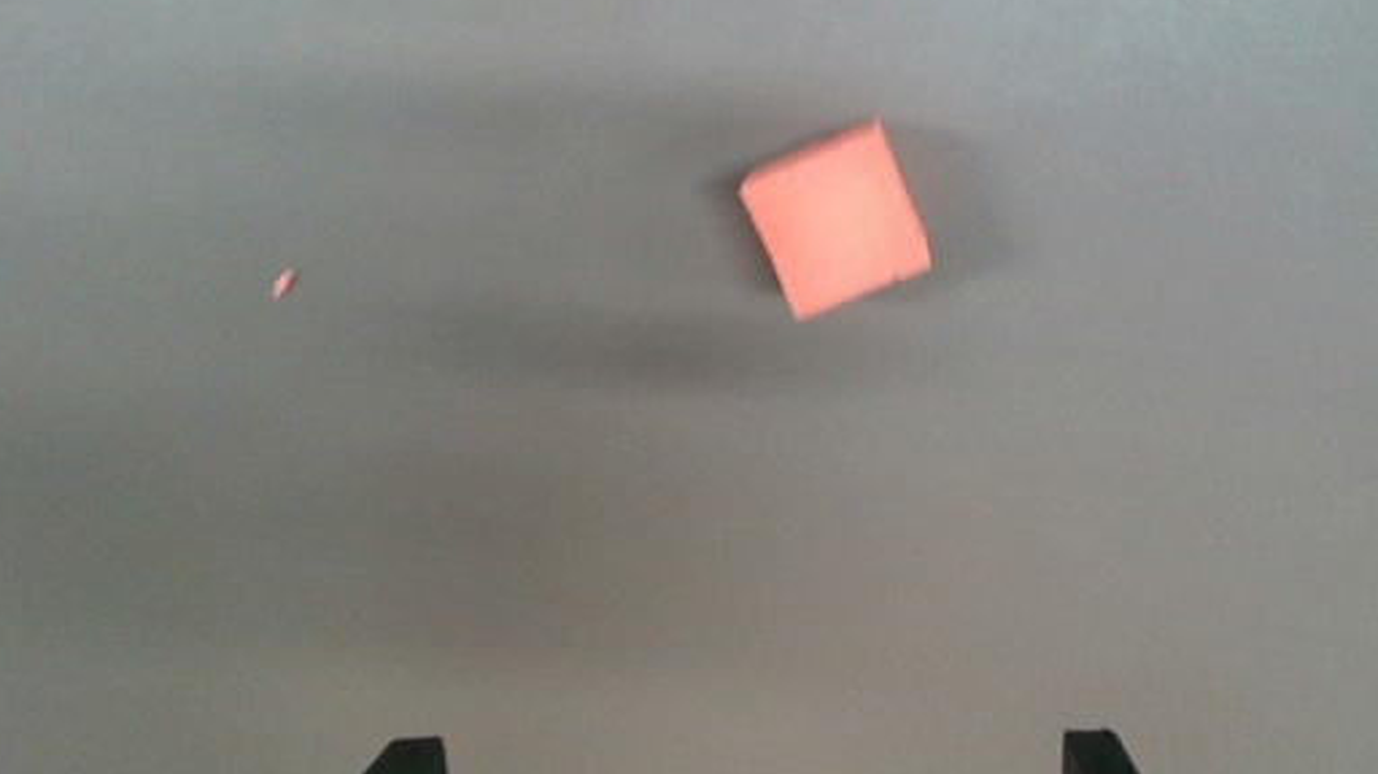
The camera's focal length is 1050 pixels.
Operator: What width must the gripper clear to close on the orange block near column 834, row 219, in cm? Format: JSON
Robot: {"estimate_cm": 6.2}
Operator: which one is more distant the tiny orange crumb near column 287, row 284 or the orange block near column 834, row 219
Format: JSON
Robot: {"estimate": "tiny orange crumb"}
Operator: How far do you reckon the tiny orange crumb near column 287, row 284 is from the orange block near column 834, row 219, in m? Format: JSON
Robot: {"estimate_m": 0.273}
